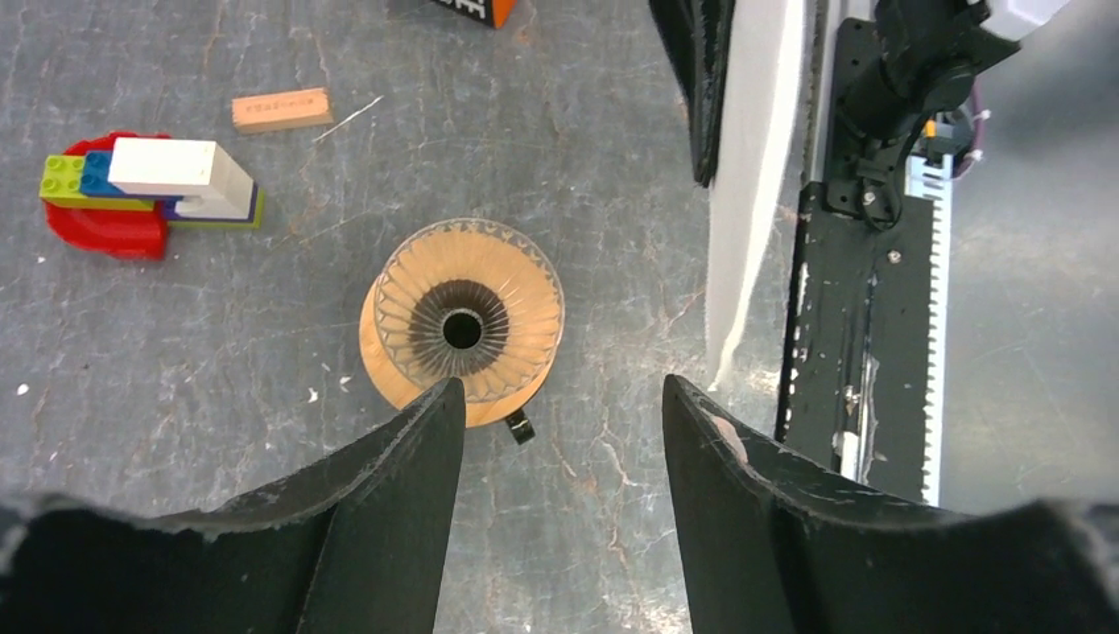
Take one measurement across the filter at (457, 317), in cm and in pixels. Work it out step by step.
True size ≈ 11.8 cm
Edge pixels: (368, 293), (557, 344)
Size in pixels = √((557 - 368)² + (344 - 293)²) = 196 px
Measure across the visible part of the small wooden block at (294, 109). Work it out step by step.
True size ≈ 7.6 cm
Edge pixels: (232, 117), (329, 105)
Size in pixels = √((329 - 232)² + (117 - 105)²) = 98 px
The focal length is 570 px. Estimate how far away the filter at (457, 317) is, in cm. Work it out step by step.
Depth = focal length × true size / size in pixels = 570 × 11.8 / 196 = 34.3 cm
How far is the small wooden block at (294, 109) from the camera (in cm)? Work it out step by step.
Depth = focal length × true size / size in pixels = 570 × 7.6 / 98 = 44.2 cm
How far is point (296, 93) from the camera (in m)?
0.461
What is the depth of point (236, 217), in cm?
42.9
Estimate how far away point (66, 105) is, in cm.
45.9
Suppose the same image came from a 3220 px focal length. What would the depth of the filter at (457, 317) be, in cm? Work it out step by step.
Depth = focal length × true size / size in pixels = 3220 × 11.8 / 196 = 193.9 cm
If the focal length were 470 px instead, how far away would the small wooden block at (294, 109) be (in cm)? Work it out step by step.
Depth = focal length × true size / size in pixels = 470 × 7.6 / 98 = 36.4 cm
